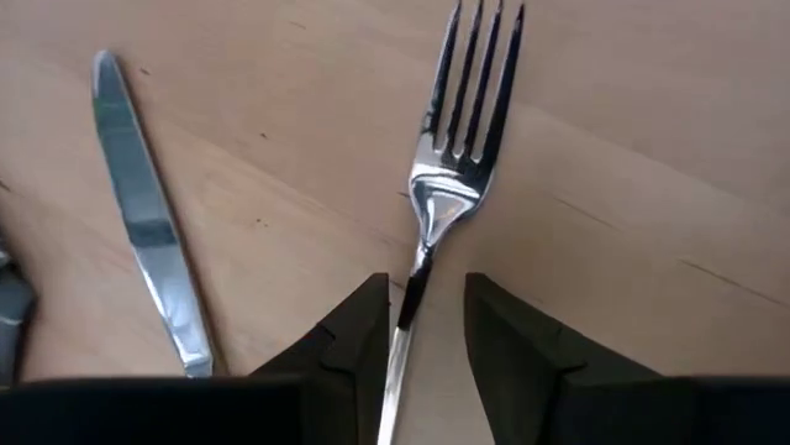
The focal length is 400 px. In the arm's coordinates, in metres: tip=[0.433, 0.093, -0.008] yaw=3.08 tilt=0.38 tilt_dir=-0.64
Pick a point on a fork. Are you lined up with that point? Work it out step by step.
Fork: pixel (447, 188)
Spot straight below the gripper: (432, 289)
Error right in the picture ≈ 0.004 m
Error up in the picture ≈ 0.028 m
Picture right, in the arm's axes = (cos(yaw), sin(yaw)) = (cos(3.08), sin(3.08)) = (-0.998, 0.062)
Picture up, in the arm's axes = (-sin(yaw), cos(yaw)) = (-0.062, -0.998)
Move = error right × picture right + error up × picture up = 0.004 × (-0.998, 0.062) + 0.028 × (-0.062, -0.998) = (-0.006, -0.028) m
Target = tip + move = (0.433, 0.093) + (-0.006, -0.028) = (0.427, 0.065) m
Distance to move = √((-0.006)² + (-0.028)²) = 0.029 m
Lined up (within 0.02 m)? 0.029 ≥ 0.02, so no
